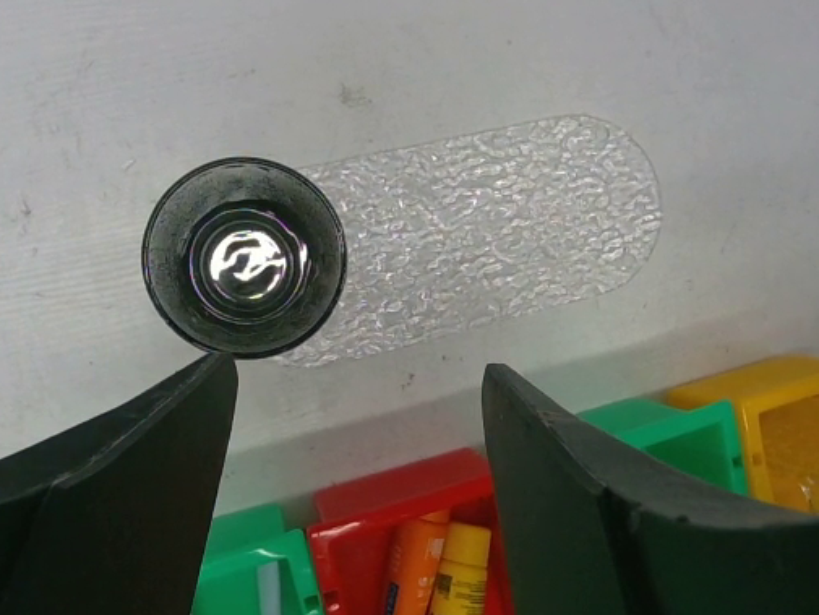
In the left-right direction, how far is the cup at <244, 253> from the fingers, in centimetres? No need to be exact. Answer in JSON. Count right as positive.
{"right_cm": -7}
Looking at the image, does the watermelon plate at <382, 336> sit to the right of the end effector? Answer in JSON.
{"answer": null}
